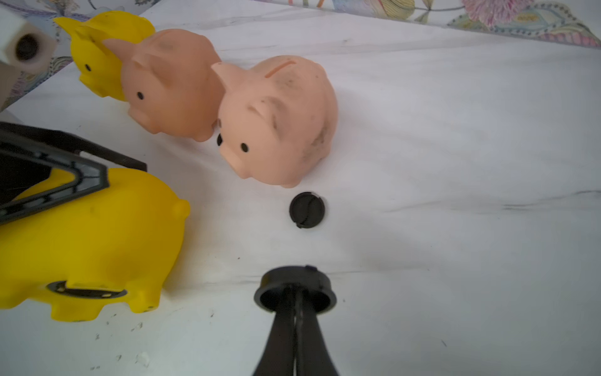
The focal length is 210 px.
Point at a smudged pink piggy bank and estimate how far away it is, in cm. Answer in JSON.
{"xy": [278, 110], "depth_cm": 14.8}
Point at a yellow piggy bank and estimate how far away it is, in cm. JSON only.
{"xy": [115, 24], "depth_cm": 26.9}
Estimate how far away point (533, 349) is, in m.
0.146
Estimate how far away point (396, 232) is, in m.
0.195
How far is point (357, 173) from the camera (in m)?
0.229
